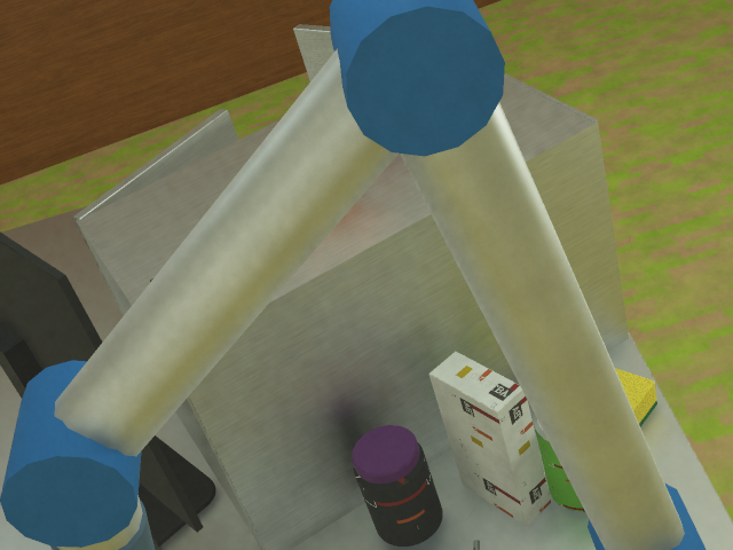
The distance separating the jar near (396, 486) and the box near (491, 437) is roughly 108 mm.
Relative to the camera, the jar near (396, 486) sits at a depth of 1049 mm.
The box near (491, 437) is at a depth of 1029 mm.
From the camera's viewpoint, the farther of the point at (582, 146) and the point at (490, 47) is the point at (582, 146).
Of the point at (498, 367) and the point at (354, 143), the one sitting further away is the point at (498, 367).
The point at (480, 354) appears at a camera distance of 1157 mm.
Measured from the camera, the point at (393, 65) is 516 mm away.
